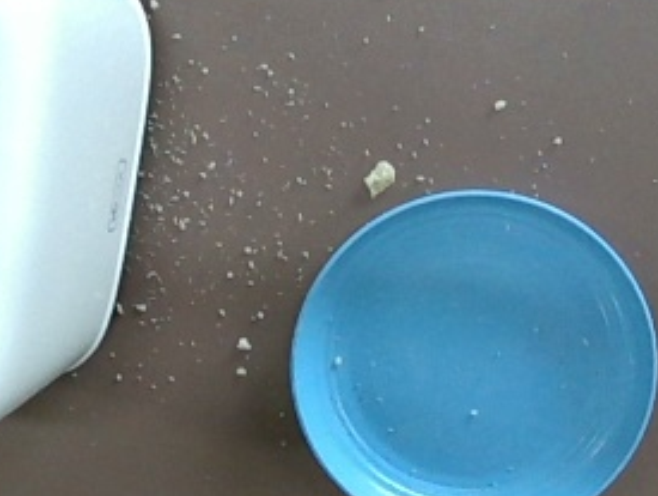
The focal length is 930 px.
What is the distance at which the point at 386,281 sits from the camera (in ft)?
1.672

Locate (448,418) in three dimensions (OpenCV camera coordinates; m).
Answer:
(0.068, 0.097, 0.523)

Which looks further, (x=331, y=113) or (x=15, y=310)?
(x=331, y=113)

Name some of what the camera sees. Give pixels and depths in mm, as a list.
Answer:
- white toaster [53, 104]: 373 mm
- blue plate [477, 365]: 516 mm

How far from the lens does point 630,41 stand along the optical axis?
487 mm

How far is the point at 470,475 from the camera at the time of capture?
52.6 cm

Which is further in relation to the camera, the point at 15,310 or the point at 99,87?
the point at 99,87

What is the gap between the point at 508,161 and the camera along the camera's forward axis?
1.648 ft

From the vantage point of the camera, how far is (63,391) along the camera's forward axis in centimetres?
54.2

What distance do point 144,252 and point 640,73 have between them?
28.7cm

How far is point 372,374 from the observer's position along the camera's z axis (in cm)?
52.2

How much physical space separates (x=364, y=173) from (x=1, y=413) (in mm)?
224

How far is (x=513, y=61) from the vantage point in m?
0.494

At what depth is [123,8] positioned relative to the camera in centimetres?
46.1

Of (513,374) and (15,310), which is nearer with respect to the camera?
(15,310)

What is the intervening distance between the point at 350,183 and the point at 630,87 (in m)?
0.158

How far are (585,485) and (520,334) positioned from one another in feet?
0.299

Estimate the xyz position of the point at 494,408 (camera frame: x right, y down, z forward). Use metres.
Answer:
(0.093, 0.091, 0.519)
